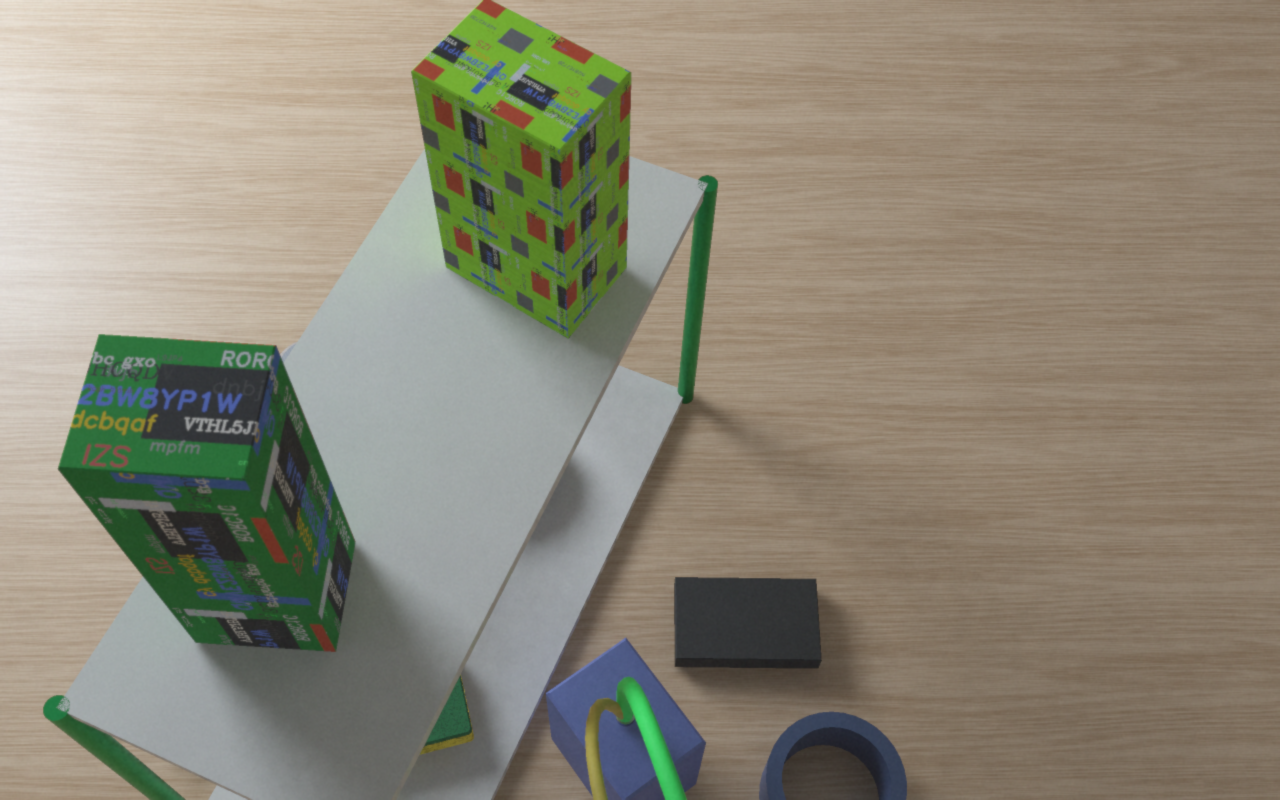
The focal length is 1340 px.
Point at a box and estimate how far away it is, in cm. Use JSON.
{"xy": [527, 163], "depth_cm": 69.7}
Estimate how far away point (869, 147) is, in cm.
127.4
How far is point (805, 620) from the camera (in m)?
1.018
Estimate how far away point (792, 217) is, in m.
1.231
